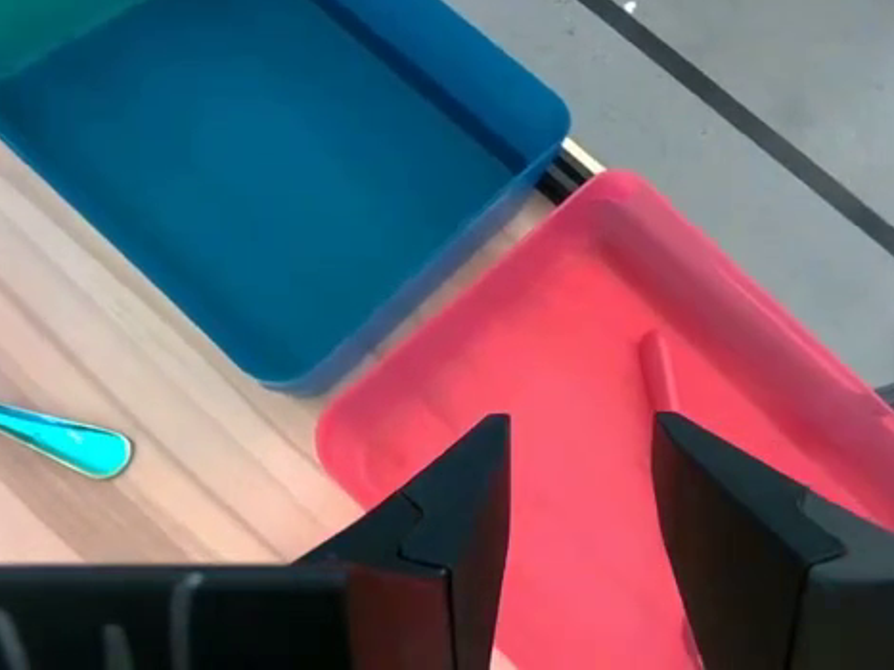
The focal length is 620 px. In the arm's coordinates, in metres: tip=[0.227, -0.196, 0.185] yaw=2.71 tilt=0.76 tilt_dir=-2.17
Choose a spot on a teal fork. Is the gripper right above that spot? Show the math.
Teal fork: at (81, 446)
Going straight down, the gripper lands at: (487, 527)
Error right in the image ≈ -0.175 m
Error up in the image ≈ 0.028 m
Image right, in the arm's axes = (cos(yaw), sin(yaw)) = (cos(2.71), sin(2.71)) = (-0.908, 0.418)
Image up, in the arm's axes = (-sin(yaw), cos(yaw)) = (-0.418, -0.908)
Move = error right × image right + error up × image up = -0.175 × (-0.908, 0.418) + 0.028 × (-0.418, -0.908) = (0.147, -0.099) m
New position = tip + move = (0.227, -0.196) + (0.147, -0.099) = (0.374, -0.295) m
Length of the move = √(0.147² + (-0.099)²) = 0.177 m
Lined up (within 0.02 m)? 0.177 ≥ 0.02, so no
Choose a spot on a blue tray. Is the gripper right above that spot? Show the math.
Blue tray: at (290, 133)
Going straight down, the gripper lands at: (487, 527)
Error right in the image ≈ -0.113 m
Error up in the image ≈ 0.199 m
Image right, in the arm's axes = (cos(yaw), sin(yaw)) = (cos(2.71), sin(2.71)) = (-0.908, 0.418)
Image up, in the arm's axes = (-sin(yaw), cos(yaw)) = (-0.418, -0.908)
Move = error right × image right + error up × image up = -0.113 × (-0.908, 0.418) + 0.199 × (-0.418, -0.908) = (0.019, -0.228) m
New position = tip + move = (0.227, -0.196) + (0.019, -0.228) = (0.246, -0.424) m
Length of the move = √(0.019² + (-0.228)²) = 0.229 m
Lined up (within 0.02 m)? 0.229 ≥ 0.02, so no
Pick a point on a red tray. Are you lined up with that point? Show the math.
Red tray: at (613, 326)
Going straight down, the gripper lands at: (487, 527)
Error right in the image ≈ 0.063 m
Error up in the image ≈ 0.102 m
Image right, in the arm's axes = (cos(yaw), sin(yaw)) = (cos(2.71), sin(2.71)) = (-0.908, 0.418)
Image up, in the arm's axes = (-sin(yaw), cos(yaw)) = (-0.418, -0.908)
Move = error right × image right + error up × image up = 0.063 × (-0.908, 0.418) + 0.102 × (-0.418, -0.908) = (-0.100, -0.066) m
New position = tip + move = (0.227, -0.196) + (-0.100, -0.066) = (0.127, -0.262) m
Length of the move = √((-0.100)² + (-0.066)²) = 0.120 m
Lined up (within 0.02 m)? 0.120 ≥ 0.02, so no
